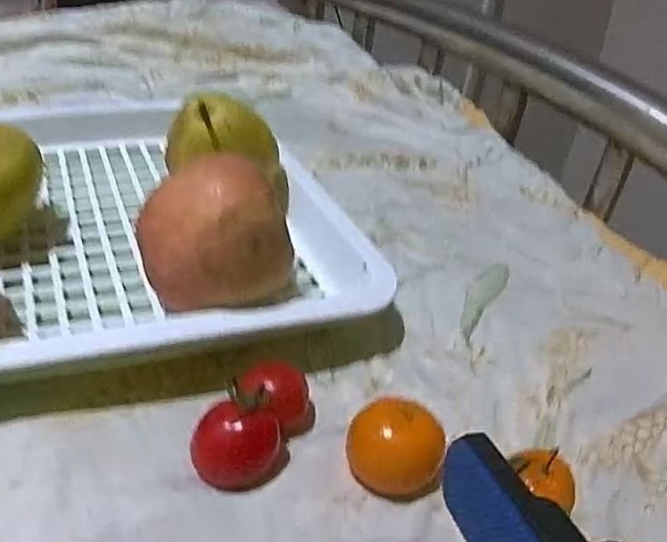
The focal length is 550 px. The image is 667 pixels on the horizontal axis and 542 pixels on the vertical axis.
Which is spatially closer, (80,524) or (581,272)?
(80,524)

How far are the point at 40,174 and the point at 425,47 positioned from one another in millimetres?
498

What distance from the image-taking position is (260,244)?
0.748ft

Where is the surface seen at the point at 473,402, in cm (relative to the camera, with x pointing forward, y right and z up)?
(26.9, 7.4, -6.5)

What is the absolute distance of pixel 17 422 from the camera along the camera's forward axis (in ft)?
0.63

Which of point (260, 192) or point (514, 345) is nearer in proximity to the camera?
point (260, 192)

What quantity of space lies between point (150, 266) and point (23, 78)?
40.0 centimetres

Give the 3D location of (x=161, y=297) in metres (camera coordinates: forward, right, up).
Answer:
(0.233, -0.075, -0.012)

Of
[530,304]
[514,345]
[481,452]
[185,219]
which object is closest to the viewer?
[481,452]

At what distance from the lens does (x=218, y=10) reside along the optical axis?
669mm

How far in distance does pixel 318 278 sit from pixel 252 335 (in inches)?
3.45

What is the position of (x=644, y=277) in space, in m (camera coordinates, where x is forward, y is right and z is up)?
(0.416, 0.269, -0.004)

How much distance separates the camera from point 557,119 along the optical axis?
148.6cm

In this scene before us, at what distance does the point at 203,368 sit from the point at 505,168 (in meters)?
0.35

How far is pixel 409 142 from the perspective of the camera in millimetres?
480

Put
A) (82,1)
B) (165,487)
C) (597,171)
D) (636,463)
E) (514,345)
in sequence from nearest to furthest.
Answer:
1. (165,487)
2. (636,463)
3. (514,345)
4. (597,171)
5. (82,1)

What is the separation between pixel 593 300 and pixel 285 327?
24.1 cm

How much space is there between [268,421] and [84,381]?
3.38 inches

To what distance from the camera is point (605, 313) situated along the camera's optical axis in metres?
0.35

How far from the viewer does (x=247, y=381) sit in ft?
0.73

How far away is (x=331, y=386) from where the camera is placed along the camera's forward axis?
25.7cm

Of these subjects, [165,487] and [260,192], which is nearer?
[165,487]

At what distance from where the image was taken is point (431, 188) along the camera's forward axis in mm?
425
